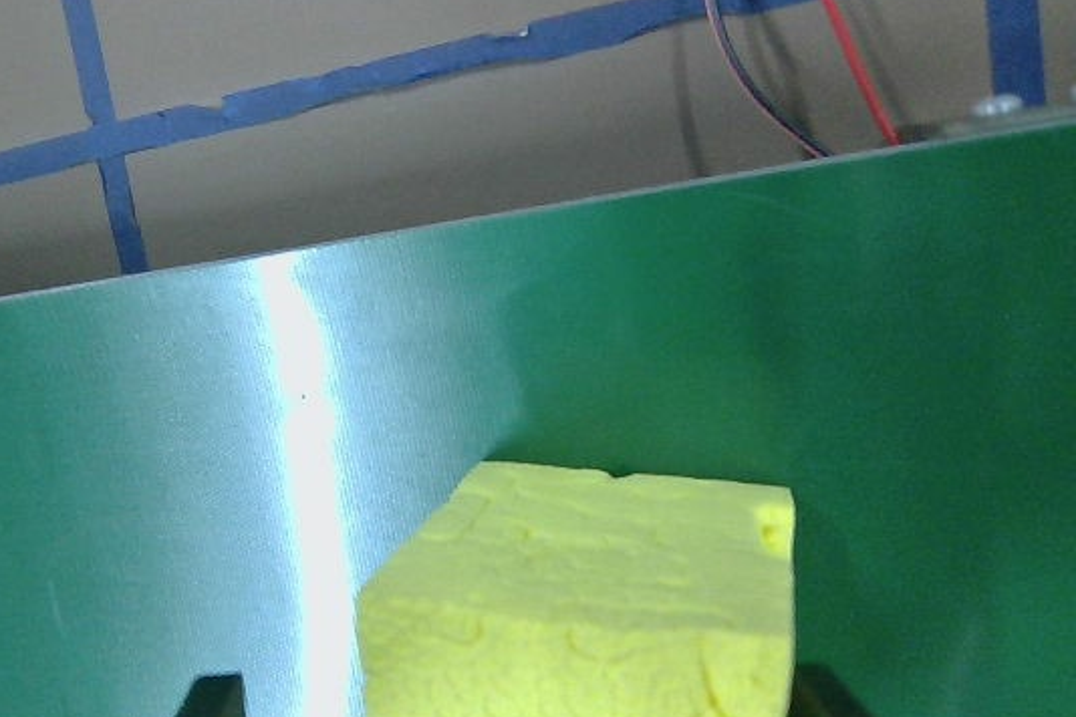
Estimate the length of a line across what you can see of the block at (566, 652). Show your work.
True size ≈ 6.0 cm
Edge pixels: (359, 652), (792, 652)
Size in pixels = 792 - 359 = 433 px
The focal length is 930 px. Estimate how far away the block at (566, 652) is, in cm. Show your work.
Distance = focal length · true size / size in pixels = 930 · 6.0 / 433 = 12.9 cm
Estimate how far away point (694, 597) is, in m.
0.131
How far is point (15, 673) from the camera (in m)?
0.238
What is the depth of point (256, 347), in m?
0.199
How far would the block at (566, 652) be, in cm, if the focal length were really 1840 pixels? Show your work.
Distance = focal length · true size / size in pixels = 1840 · 6.0 / 433 = 25.5 cm
